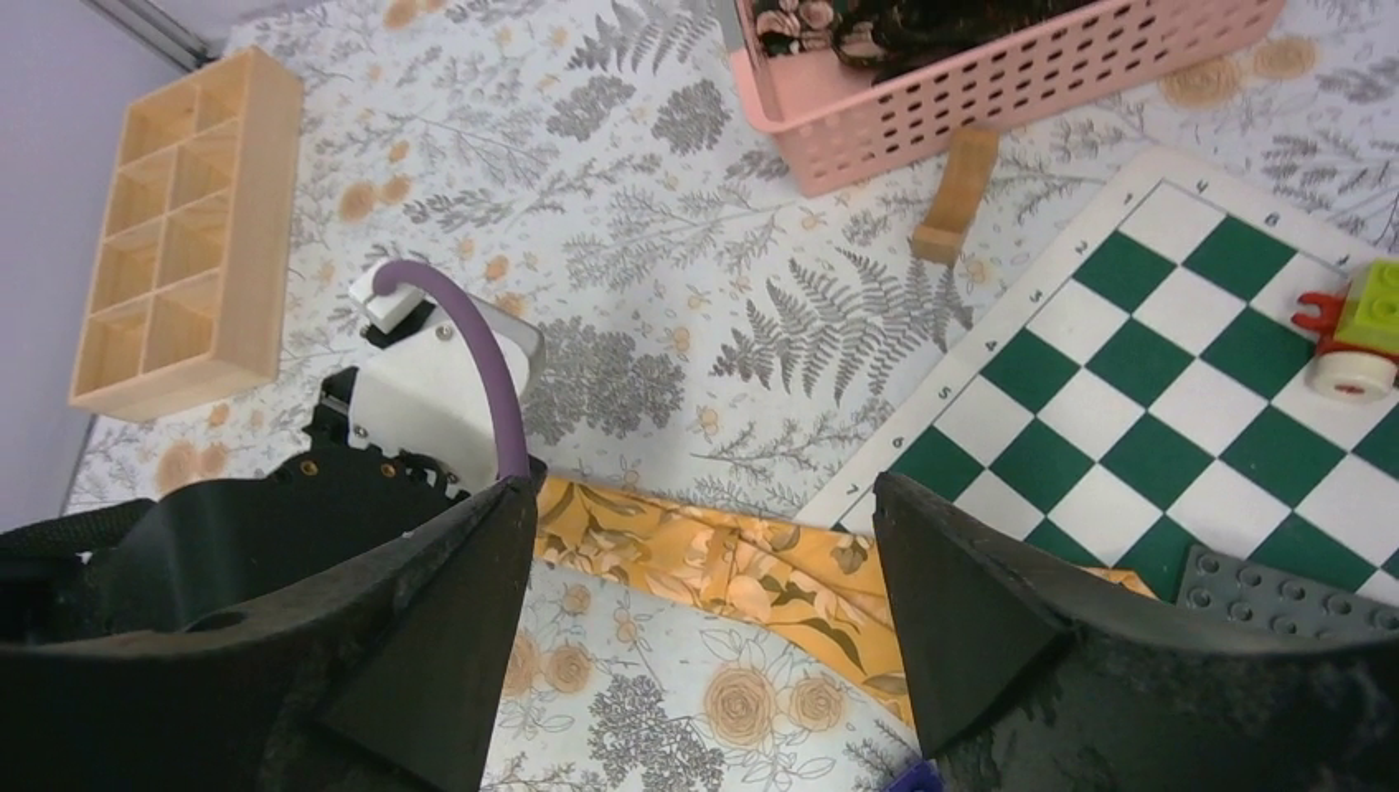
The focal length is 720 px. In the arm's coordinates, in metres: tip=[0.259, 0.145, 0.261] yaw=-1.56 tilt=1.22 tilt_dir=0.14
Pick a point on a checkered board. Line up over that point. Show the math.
Checkered board: pixel (1119, 424)
Going straight down, the gripper lands at: (869, 585)
Gap right in the image ≈ 0.132 m
Gap up in the image ≈ 0.075 m
Image right, in the arm's axes = (cos(yaw), sin(yaw)) = (cos(-1.56), sin(-1.56)) = (0.011, -1.000)
Image up, in the arm's axes = (-sin(yaw), cos(yaw)) = (1.000, 0.011)
Move = gap right * image right + gap up * image up = 0.132 * (0.011, -1.000) + 0.075 * (1.000, 0.011) = (0.076, -0.131) m
Goal = tip + move = (0.259, 0.145) + (0.076, -0.131) = (0.335, 0.014) m
Distance to move = sqrt(0.076^2 + (-0.131)^2) = 0.151 m
Lined up already (within 0.02 m)? 0.151 >= 0.02, so no
